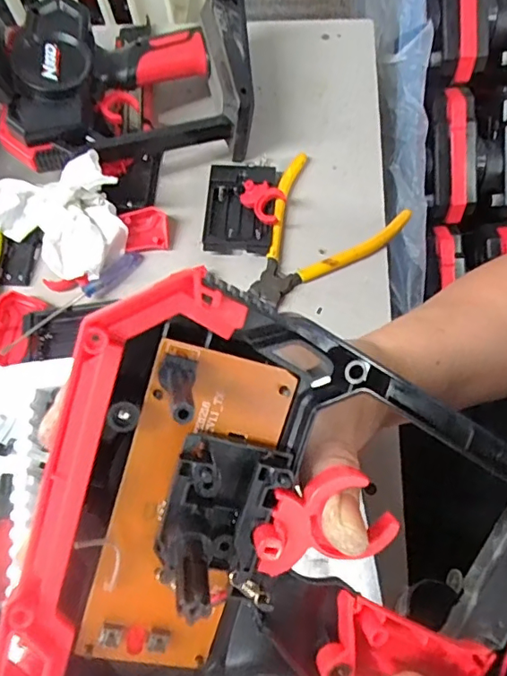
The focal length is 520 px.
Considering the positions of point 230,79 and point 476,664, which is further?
point 230,79

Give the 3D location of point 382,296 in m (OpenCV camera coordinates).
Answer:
(0.098, -0.032, 0.396)

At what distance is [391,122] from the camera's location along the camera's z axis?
524 mm

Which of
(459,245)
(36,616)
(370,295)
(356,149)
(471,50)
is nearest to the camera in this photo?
(36,616)

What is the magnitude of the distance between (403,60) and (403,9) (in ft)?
0.143

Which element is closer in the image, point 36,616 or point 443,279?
point 36,616

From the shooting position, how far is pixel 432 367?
0.247 m

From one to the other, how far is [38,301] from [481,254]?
0.489m

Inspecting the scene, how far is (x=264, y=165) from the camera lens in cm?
45.1

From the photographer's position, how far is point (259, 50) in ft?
1.593

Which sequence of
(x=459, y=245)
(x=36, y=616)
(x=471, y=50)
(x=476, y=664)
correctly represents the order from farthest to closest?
(x=459, y=245) → (x=471, y=50) → (x=476, y=664) → (x=36, y=616)

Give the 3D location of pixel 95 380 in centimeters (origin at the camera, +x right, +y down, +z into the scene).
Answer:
(-4.0, 1.1, 13.1)

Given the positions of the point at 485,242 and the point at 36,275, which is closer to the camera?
the point at 36,275

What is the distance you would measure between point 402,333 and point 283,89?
32.5 centimetres

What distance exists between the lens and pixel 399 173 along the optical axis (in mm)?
532

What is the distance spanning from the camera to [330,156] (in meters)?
0.451

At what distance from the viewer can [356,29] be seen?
0.499m

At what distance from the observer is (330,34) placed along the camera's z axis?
1.647ft

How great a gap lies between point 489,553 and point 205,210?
317 mm

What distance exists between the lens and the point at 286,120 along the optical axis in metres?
0.472

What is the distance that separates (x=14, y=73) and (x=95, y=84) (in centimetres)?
5.7

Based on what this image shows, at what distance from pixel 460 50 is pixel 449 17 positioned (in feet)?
0.114

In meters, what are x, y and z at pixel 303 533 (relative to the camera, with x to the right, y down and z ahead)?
(0.014, 0.055, 0.147)
